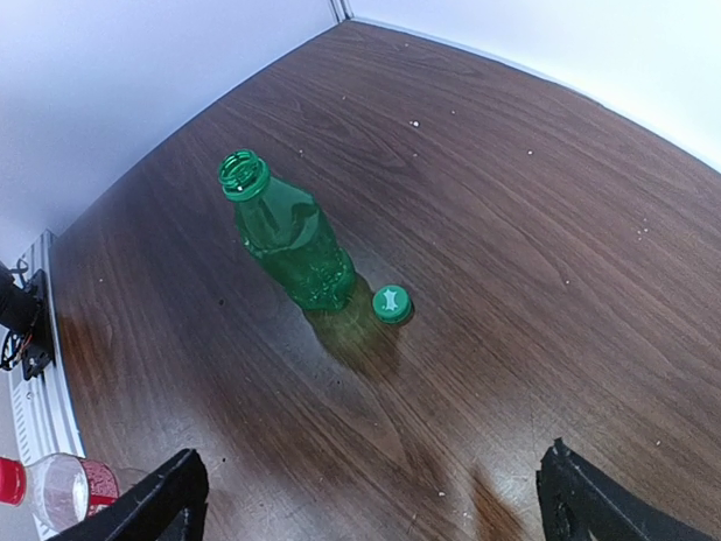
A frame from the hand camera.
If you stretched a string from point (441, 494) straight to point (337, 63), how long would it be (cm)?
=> approx 59.1 centimetres
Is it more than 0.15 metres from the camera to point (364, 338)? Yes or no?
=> yes
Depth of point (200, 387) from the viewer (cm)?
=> 33.2 centimetres or so.
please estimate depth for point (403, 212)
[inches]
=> Point (403, 212) sits about 14.7 inches away.
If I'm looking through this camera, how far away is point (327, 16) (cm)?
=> Estimated at 68.2 centimetres.
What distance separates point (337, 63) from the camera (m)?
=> Point (337, 63) sits about 0.568 metres away.
